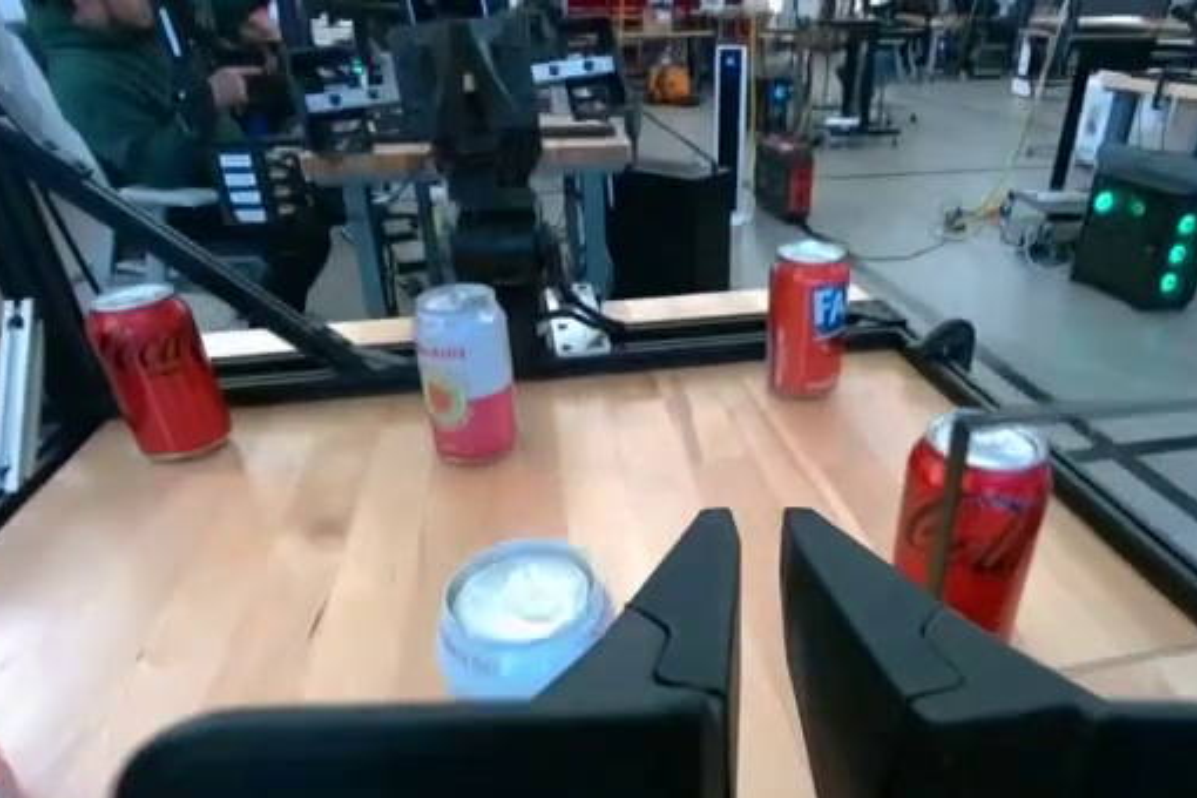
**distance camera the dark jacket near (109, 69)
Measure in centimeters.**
About 174.6 centimeters.

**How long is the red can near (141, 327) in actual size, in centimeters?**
About 12.6 centimeters.

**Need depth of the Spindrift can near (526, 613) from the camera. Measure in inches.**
About 10.1 inches.

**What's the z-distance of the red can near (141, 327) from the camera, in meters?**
About 0.521 meters.

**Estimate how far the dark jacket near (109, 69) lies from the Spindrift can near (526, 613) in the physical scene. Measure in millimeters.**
About 2150 millimeters.

